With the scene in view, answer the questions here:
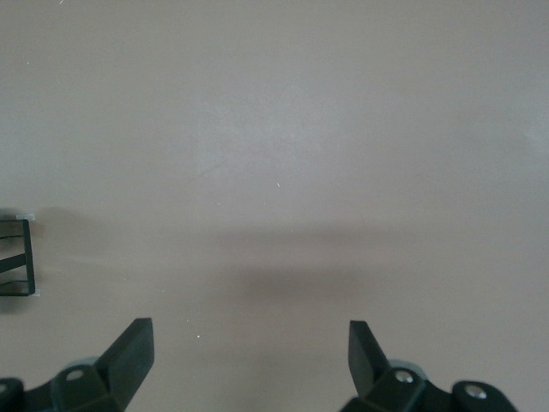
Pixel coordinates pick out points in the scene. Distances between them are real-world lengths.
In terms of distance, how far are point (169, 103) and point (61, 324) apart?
42.9 cm

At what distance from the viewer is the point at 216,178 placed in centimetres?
55.1

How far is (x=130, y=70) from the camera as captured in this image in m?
0.534

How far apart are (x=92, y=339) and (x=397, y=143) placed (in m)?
0.624

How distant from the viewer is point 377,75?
53.1 centimetres

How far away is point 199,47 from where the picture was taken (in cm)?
52.9

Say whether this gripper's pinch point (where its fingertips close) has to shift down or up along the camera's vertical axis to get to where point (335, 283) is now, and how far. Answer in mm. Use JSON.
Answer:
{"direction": "down", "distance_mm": 71}

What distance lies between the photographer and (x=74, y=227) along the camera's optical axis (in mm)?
561

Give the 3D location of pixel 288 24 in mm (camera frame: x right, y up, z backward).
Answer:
(19, 290, -524)

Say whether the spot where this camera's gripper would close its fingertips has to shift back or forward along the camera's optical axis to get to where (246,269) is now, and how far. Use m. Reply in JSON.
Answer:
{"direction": "forward", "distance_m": 0.402}

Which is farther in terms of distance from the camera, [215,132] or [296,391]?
[296,391]

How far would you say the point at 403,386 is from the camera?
100mm

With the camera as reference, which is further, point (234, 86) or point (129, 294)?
point (129, 294)

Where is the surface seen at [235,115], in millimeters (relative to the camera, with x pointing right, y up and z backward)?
(-67, 149, -540)

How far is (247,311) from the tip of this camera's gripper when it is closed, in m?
0.429

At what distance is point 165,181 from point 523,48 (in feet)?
2.023

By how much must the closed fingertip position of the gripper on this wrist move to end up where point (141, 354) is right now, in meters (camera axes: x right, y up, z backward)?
(-0.045, -0.002, 0.026)

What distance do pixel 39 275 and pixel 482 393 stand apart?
673mm

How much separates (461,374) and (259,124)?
0.559 meters

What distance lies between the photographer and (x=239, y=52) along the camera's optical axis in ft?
1.737

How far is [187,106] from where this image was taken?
1.768 ft

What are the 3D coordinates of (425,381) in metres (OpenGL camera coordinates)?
(0.048, -0.056, -0.106)

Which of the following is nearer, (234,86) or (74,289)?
(234,86)

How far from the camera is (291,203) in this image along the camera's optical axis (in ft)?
1.817

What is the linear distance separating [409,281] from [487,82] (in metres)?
0.349
